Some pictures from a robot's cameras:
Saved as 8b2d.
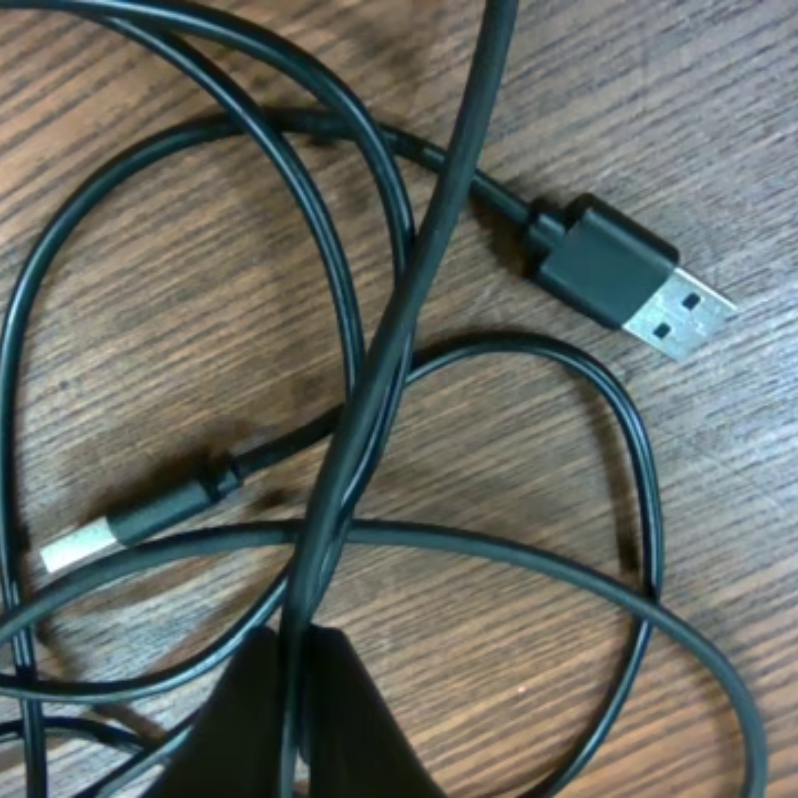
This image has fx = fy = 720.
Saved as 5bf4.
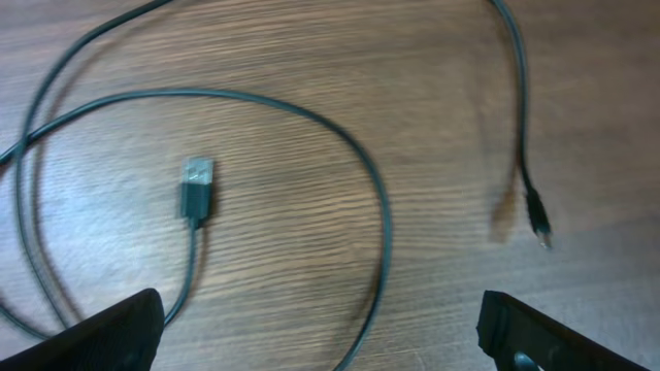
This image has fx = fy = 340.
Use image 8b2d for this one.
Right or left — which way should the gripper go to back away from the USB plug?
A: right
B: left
B
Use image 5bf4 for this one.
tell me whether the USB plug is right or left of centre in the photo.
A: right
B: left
B
